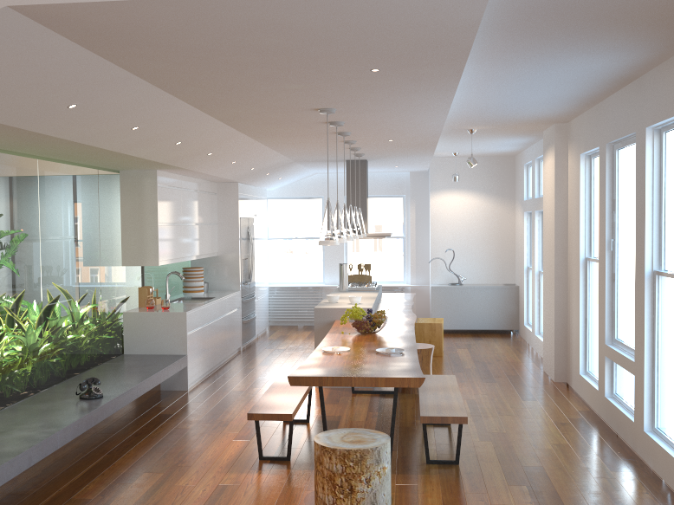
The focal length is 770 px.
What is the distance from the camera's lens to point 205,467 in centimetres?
535

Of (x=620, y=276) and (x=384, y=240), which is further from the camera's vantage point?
(x=384, y=240)

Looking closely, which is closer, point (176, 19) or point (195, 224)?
point (176, 19)

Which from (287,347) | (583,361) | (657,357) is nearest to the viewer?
(657,357)

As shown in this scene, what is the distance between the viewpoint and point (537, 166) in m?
10.1

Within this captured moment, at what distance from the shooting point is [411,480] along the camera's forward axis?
505 centimetres

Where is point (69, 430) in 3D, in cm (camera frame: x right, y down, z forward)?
(-179, 119, 510)

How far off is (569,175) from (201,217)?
4.35 meters

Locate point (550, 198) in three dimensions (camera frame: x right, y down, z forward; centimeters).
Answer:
(229, -58, 830)

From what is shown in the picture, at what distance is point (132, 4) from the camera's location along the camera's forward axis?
289 cm

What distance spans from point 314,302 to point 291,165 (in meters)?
3.09

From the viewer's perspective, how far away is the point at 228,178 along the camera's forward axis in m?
9.53

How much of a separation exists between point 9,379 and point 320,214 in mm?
7754

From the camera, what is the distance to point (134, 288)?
8254mm

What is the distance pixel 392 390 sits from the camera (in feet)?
25.6

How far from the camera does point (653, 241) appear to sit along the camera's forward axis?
17.7ft

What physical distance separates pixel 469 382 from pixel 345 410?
69.9 inches

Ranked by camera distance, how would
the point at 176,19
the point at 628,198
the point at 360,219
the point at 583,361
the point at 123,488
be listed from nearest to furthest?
the point at 176,19 → the point at 123,488 → the point at 628,198 → the point at 583,361 → the point at 360,219

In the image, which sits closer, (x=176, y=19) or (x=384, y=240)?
(x=176, y=19)

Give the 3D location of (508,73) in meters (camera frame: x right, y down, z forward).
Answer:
(1.17, -1.22, 5.28)

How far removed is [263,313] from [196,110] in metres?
6.75

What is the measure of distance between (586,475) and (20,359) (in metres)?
4.18

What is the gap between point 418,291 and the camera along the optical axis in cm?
1259
